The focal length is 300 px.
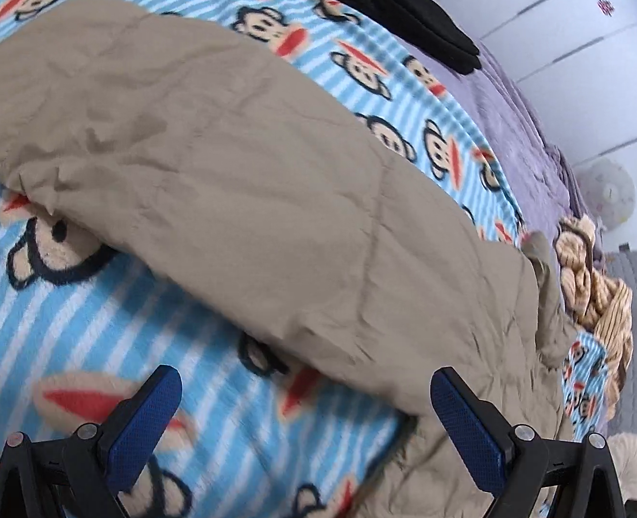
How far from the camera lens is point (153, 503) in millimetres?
80

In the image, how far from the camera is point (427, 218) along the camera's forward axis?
18.2cm

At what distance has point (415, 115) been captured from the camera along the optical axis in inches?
11.42

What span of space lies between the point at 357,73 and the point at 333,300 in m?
0.236

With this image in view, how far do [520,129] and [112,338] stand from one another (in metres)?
1.120

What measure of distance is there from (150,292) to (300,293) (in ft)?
0.209

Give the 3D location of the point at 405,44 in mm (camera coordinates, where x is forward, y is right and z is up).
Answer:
(389, 148, 362)

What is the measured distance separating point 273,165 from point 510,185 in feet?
1.730

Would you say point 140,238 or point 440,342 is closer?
point 140,238

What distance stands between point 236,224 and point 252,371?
0.067 meters

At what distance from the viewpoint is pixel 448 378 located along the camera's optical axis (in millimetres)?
96

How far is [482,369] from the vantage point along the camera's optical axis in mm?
178

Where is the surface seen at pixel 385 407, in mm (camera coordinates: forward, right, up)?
(164, 43, -91)

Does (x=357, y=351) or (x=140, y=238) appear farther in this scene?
(x=357, y=351)

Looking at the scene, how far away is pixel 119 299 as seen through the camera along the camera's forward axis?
10.3 centimetres

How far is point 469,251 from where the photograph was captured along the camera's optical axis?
198 mm

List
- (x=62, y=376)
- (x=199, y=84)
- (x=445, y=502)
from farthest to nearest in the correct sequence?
(x=445, y=502), (x=199, y=84), (x=62, y=376)

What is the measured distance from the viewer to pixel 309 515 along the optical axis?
0.118 meters

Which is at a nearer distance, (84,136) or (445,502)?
(84,136)

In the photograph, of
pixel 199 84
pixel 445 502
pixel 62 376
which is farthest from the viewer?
pixel 445 502

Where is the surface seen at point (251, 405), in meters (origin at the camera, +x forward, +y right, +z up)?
(0.121, -0.030, -0.066)

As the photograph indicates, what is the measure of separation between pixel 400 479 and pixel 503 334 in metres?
0.139

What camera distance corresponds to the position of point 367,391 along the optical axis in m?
0.120
